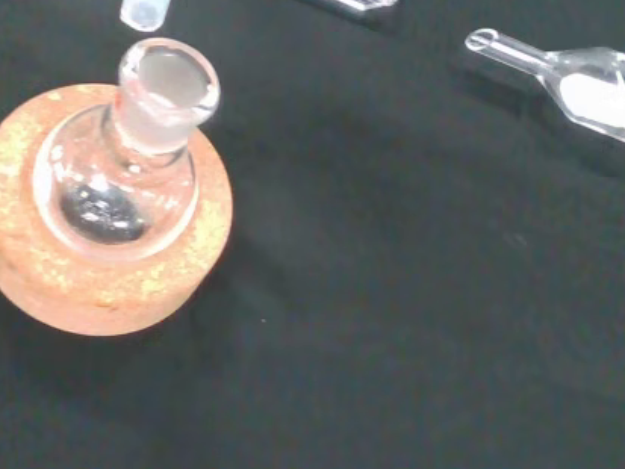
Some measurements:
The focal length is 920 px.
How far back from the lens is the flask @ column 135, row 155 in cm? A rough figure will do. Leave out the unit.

26

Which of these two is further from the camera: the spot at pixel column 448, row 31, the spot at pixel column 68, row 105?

spot at pixel column 448, row 31

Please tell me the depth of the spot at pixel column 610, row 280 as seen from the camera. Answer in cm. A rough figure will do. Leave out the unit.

40

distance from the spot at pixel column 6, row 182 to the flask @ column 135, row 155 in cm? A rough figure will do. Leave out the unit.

4

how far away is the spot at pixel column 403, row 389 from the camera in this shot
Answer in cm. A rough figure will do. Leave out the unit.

34

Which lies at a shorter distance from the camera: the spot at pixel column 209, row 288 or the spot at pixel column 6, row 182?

spot at pixel column 6, row 182

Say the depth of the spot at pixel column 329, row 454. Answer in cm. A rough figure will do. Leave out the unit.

31

